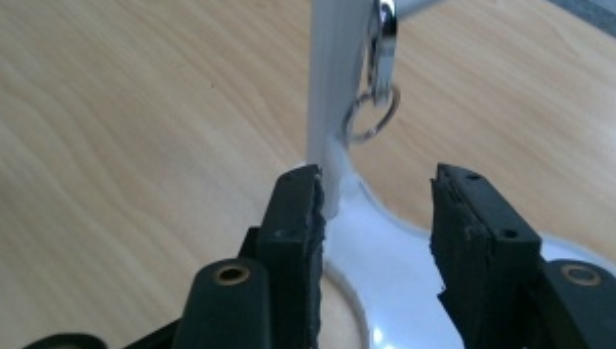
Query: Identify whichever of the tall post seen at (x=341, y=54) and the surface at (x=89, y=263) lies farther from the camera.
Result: surface at (x=89, y=263)
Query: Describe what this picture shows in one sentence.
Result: Two black gripper fingers are open in front of a white stand with a curved base on a light wood-grain surface, with a shiny metal clip and ring hanging beside the stand's post.
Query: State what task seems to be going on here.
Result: Apparently hanging a keyring on a stand or taking it off
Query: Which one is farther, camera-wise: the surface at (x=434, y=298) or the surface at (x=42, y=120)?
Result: surface at (x=42, y=120)
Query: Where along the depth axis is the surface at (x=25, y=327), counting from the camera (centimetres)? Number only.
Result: 22.9
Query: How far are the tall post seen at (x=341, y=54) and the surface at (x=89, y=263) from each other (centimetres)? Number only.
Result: 18.3
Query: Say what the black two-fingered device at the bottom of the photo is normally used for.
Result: Gripping and holding objects
